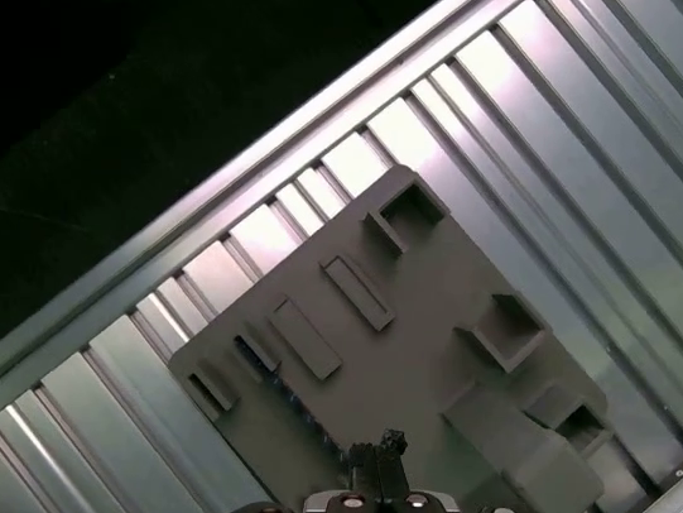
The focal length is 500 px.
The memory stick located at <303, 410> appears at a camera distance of 13 inches.
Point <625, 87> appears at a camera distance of 14 inches.
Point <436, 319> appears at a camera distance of 13 inches.
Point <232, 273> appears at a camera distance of 13 inches.
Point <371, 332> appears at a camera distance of 13 inches.
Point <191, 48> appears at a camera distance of 46 inches.
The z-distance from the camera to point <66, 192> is 45 inches.
